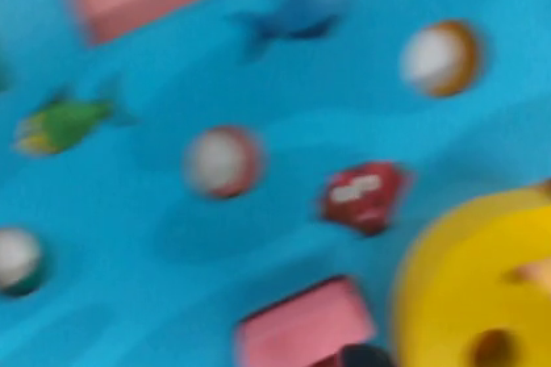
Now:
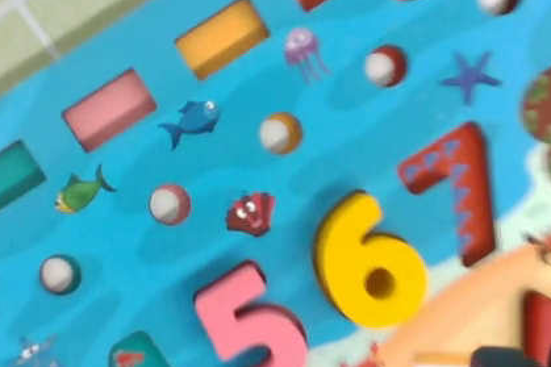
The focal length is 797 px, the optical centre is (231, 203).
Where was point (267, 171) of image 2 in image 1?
[408, 124]
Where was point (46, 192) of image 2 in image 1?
[7, 111]
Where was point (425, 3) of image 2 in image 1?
out of view
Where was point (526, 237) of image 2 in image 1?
out of view
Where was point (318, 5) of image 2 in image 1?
out of view
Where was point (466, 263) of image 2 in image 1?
out of view
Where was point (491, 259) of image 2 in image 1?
out of view
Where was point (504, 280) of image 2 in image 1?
out of view
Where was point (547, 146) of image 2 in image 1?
out of view
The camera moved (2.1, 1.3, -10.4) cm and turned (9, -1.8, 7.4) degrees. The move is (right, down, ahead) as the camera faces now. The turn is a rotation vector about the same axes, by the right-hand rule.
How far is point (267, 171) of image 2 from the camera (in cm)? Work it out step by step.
In image 1: (408, 124)
Lens distortion: small
Without the rotation = (408, 124) rotated by (-9, 1.8, -7.4) degrees = (430, 225)
Parallax in x = 430 - 267 = 163 px
Pixels from centre = 430 - 231 = 199 px
Depth = (focal length · move right - pixels from centre · move ahead) / parallax = (797 · 2.1 - 199 · (-10.4)) / 163 = (1673.7 - (-2069.6)) / 163 = 3743.3 / 163 = 23.0 cm
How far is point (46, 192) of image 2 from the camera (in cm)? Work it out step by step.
In image 1: (7, 111)
Lens distortion: small
Without the rotation = (7, 111) rotated by (-9, 1.8, -7.4) degrees = (33, 264)
Parallax in y = 264 - 192 = 72 px
Pixels from centre = 264 - 203 = 61 px
Depth = (focal length · move down - pixels from centre · move ahead) / parallax = (797 · 1.3 - 61 · (-10.4)) / 72 = (1036.1 - (-634.4)) / 72 = 1670.5 / 72 = 23.2 cm
